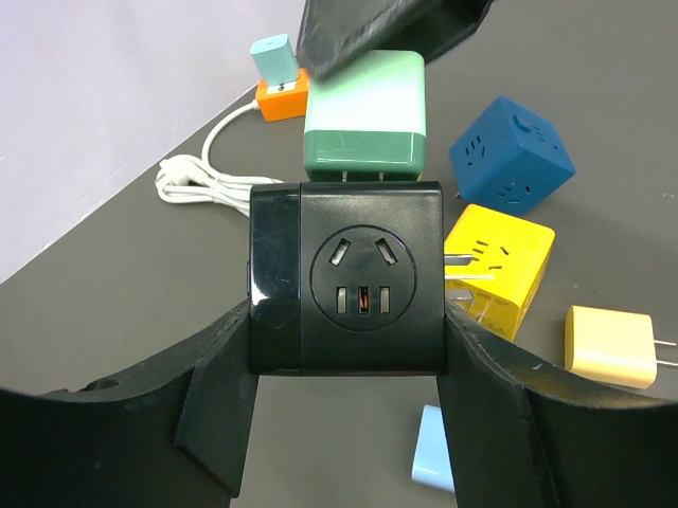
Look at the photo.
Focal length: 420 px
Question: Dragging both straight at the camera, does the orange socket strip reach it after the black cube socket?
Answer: Yes

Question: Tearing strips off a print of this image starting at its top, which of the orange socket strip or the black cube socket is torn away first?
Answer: The orange socket strip

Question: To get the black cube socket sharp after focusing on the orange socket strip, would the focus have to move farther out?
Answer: No

